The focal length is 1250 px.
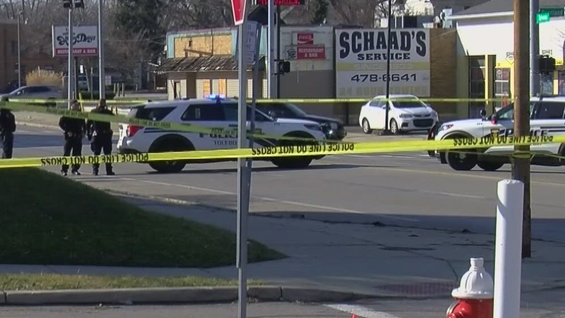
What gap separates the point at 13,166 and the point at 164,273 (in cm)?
556

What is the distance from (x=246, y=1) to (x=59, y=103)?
2016 inches

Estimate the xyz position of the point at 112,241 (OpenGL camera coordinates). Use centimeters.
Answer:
(-209, -102, -1523)

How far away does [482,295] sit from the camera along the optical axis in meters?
7.79

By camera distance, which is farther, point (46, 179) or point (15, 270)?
point (46, 179)

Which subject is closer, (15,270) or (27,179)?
(15,270)

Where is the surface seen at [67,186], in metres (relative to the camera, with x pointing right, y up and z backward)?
(-2.98, -0.38, -17.21)

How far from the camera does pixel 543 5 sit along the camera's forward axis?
53.5 metres

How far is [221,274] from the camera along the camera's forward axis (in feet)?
45.9

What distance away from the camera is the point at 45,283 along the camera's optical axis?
1261 centimetres

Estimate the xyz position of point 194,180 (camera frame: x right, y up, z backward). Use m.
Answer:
(-2.00, -0.50, -28.34)

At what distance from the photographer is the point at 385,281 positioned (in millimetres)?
13927

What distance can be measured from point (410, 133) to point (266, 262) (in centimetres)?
3421

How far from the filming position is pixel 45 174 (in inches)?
707

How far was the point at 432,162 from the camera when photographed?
114 ft

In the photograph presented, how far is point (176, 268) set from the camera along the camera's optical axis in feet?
47.2

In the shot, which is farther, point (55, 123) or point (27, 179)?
point (55, 123)

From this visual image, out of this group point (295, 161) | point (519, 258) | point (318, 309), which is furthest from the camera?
point (295, 161)

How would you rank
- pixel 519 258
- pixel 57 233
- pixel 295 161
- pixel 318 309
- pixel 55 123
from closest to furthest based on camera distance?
pixel 519 258 → pixel 318 309 → pixel 57 233 → pixel 295 161 → pixel 55 123

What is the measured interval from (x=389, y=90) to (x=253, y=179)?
29162 mm

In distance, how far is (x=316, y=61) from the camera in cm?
5859

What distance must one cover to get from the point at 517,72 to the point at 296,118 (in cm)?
1928

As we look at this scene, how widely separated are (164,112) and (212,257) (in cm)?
1675
